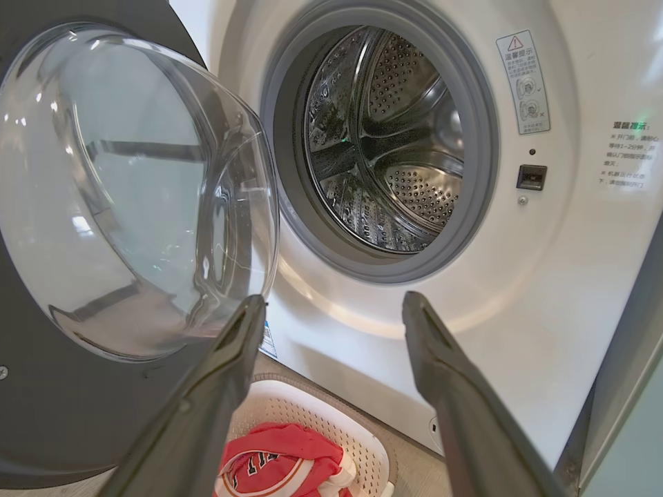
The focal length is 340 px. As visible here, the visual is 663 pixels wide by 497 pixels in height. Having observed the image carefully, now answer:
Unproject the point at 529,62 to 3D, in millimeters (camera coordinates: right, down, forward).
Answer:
(163, -153, 272)

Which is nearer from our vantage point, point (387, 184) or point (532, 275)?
point (532, 275)

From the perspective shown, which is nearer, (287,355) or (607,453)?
(607,453)

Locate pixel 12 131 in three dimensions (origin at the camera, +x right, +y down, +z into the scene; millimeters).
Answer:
(-198, -73, 200)

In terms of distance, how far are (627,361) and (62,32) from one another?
547 millimetres

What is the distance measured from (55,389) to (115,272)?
90mm

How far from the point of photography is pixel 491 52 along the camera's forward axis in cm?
28.6

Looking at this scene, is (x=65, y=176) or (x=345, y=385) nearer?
(x=65, y=176)

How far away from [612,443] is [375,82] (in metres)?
0.667

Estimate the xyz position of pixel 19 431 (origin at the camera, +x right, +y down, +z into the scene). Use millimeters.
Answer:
(-196, 115, 201)

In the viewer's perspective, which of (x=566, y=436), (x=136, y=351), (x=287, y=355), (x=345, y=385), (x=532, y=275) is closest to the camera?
(x=136, y=351)

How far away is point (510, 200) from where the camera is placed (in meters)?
0.329

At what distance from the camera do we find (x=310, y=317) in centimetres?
60.1

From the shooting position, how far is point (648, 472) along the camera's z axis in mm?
344

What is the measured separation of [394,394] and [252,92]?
1.680 feet

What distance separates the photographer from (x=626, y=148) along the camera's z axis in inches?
9.62

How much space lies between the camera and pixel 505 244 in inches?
13.79

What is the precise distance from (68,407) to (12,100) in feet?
0.690

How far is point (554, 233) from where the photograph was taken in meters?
0.306

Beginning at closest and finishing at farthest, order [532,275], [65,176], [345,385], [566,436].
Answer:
[65,176]
[532,275]
[566,436]
[345,385]

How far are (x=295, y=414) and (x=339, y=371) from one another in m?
0.106

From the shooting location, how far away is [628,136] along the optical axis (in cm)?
24.0

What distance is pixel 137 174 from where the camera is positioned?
0.277 meters
